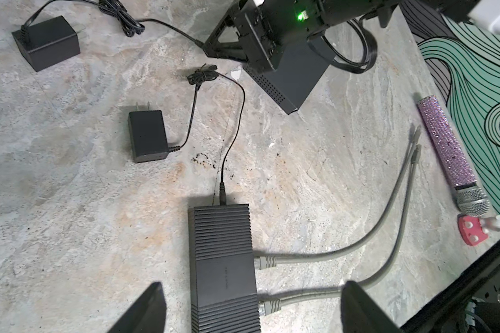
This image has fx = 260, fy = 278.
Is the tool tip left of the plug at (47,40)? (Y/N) N
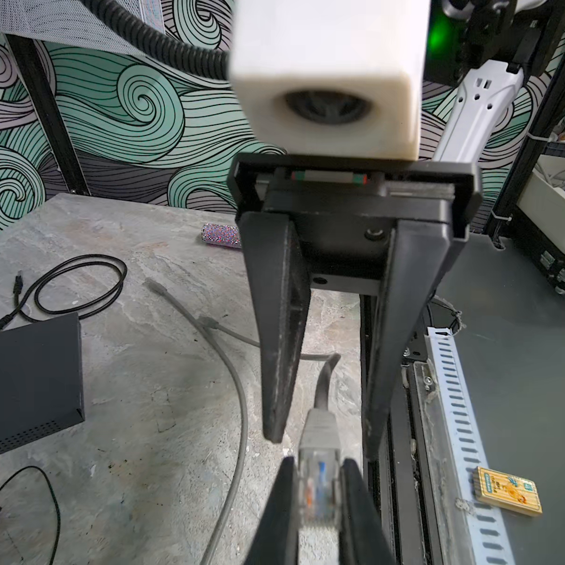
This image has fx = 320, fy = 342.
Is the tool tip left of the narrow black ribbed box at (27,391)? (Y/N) N
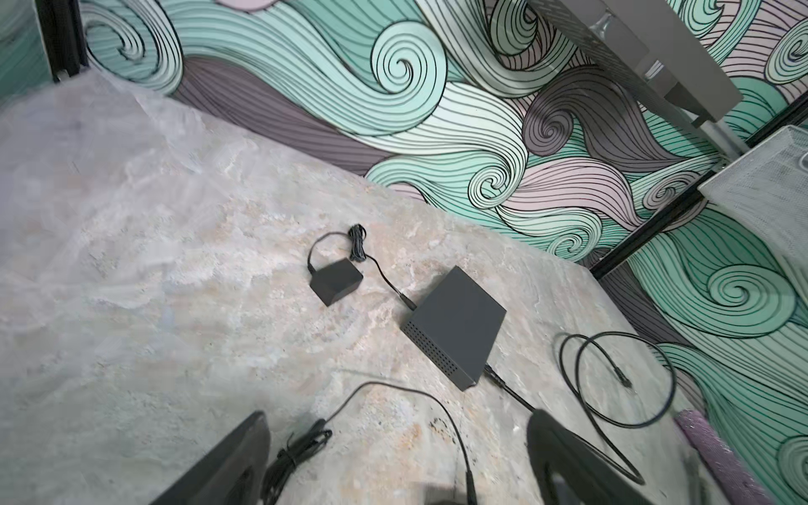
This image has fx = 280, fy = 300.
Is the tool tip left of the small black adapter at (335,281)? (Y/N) N
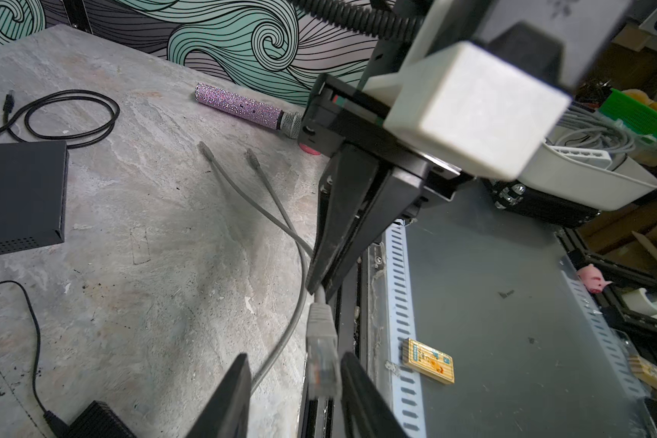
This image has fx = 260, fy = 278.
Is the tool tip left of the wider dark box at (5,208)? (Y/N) N
